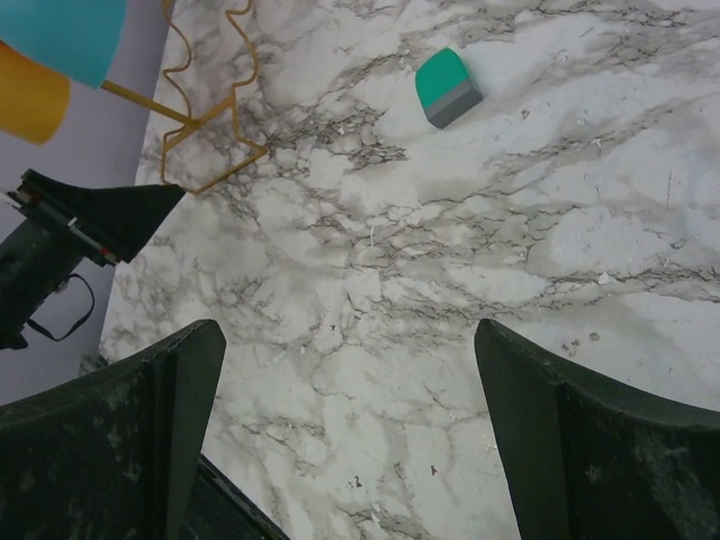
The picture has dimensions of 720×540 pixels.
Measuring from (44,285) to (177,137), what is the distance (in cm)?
34.7

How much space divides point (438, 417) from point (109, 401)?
11.54 inches

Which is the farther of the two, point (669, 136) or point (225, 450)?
point (225, 450)

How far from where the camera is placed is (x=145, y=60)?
29.59 inches

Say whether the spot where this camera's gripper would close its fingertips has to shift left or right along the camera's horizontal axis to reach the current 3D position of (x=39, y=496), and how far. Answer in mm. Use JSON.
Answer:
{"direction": "left", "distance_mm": 43}

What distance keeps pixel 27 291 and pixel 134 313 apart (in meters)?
0.324

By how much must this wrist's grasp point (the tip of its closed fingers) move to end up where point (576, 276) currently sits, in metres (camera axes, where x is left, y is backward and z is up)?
(-0.147, -0.141, 0.018)

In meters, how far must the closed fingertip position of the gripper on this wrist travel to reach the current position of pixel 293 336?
0.316

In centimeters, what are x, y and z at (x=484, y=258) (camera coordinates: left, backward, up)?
(-9.1, -33.3, 1.1)

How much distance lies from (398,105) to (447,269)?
16.2 centimetres

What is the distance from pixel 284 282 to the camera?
0.472m

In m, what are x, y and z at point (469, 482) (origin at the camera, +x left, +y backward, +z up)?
(-0.078, -0.320, -0.153)

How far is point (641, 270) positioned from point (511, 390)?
20.6 centimetres

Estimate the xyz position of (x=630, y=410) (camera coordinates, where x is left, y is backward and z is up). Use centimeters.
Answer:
(-4.4, -7.1, -2.2)

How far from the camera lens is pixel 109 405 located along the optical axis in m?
0.084

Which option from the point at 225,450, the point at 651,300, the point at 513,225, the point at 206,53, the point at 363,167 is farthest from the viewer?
the point at 206,53

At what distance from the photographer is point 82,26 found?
1.143 feet

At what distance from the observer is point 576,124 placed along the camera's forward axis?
30.1 centimetres

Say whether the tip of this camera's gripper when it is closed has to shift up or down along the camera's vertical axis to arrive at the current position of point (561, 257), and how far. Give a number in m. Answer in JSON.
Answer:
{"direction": "up", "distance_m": 0.030}

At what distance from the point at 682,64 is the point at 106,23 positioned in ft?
1.385

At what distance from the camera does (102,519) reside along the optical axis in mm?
82

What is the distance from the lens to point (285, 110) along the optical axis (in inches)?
19.84

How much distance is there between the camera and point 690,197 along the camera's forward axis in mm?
256

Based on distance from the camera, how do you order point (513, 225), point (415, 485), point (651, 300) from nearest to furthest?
point (651, 300) → point (513, 225) → point (415, 485)

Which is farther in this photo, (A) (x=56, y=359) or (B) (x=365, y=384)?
(A) (x=56, y=359)

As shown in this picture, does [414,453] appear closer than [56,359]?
Yes

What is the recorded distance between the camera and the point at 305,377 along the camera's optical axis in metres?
0.437
